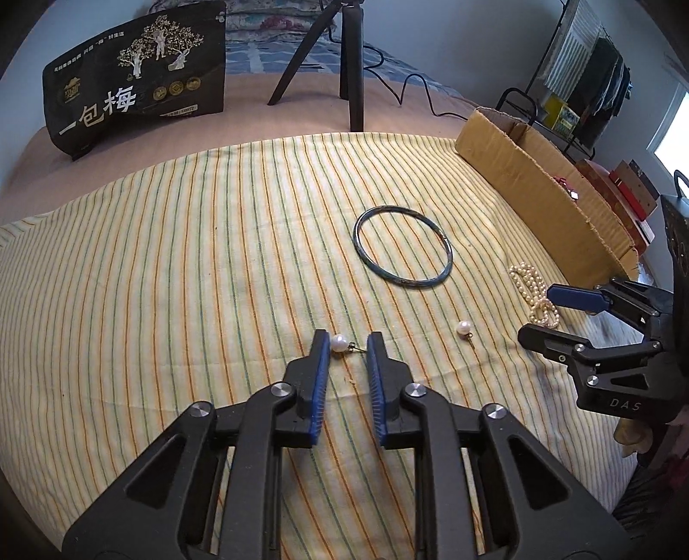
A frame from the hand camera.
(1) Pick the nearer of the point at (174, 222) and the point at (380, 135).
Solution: the point at (174, 222)
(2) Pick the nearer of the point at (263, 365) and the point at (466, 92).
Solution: the point at (263, 365)
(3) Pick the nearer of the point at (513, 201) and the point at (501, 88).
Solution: the point at (513, 201)
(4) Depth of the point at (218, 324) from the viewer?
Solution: around 118 millimeters
